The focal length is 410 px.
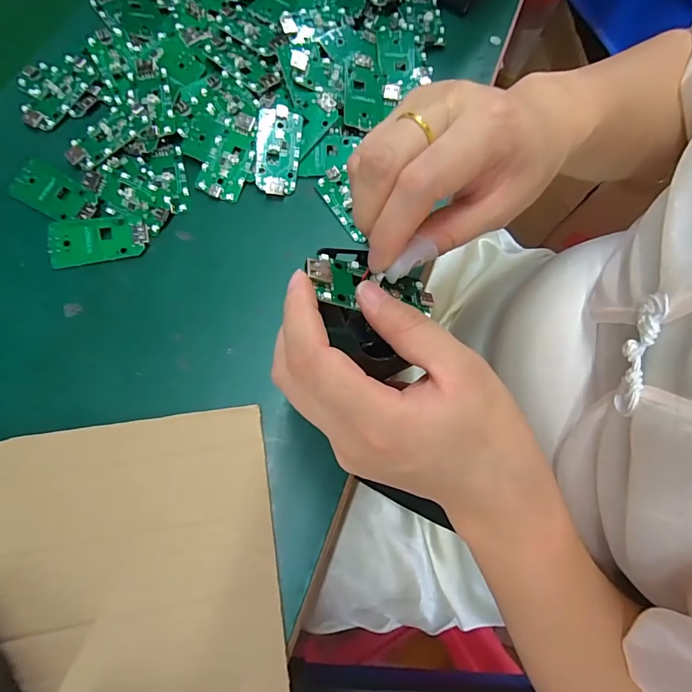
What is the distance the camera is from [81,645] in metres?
0.209

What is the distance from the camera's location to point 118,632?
21.3cm

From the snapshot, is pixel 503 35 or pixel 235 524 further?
pixel 503 35

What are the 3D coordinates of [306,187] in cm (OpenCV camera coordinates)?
(-2.9, -11.9, 31.1)

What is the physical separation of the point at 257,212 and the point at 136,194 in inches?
3.25

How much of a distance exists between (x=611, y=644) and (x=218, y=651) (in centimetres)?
19.1

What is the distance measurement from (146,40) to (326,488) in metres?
0.373

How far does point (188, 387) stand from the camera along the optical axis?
0.842ft

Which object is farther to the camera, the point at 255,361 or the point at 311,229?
the point at 311,229

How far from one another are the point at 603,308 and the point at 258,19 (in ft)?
1.110

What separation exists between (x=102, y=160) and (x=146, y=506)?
239mm

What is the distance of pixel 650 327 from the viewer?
0.688ft

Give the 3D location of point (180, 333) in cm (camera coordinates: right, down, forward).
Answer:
(-10.8, -0.8, 27.0)

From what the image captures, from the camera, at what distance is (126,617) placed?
21.5cm

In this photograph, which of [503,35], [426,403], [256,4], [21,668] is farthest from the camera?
[503,35]

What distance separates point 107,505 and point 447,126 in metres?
0.256

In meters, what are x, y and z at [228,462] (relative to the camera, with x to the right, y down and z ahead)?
(-0.069, 0.069, 0.244)

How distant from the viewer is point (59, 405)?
244mm

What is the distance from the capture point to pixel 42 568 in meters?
0.221

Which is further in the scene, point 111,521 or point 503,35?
point 503,35

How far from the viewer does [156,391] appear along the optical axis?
25.3 cm

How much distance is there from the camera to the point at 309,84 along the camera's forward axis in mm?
311

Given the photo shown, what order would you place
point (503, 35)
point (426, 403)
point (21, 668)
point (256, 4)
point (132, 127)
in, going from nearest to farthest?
1. point (426, 403)
2. point (21, 668)
3. point (132, 127)
4. point (256, 4)
5. point (503, 35)
